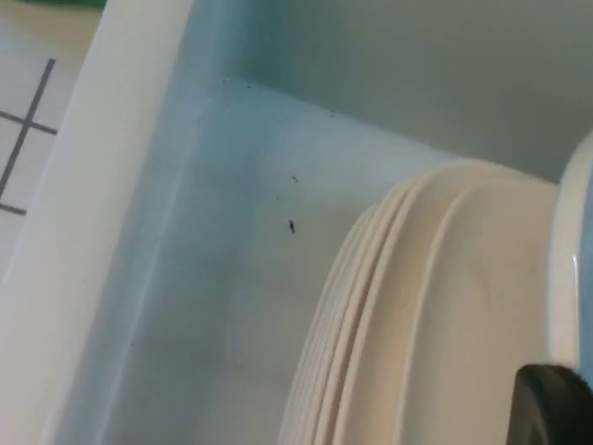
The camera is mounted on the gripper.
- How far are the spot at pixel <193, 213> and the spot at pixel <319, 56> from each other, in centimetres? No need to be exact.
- roughly 9 cm
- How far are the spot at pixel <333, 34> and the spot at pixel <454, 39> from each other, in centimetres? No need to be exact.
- roughly 5 cm
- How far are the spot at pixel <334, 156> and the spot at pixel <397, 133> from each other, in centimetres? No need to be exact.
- roughly 4 cm
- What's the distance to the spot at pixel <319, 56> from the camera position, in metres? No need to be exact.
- I'd say 0.34 m.
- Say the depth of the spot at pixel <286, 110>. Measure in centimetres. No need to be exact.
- About 36 cm.
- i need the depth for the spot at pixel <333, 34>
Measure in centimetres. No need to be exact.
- Approximately 32 cm.
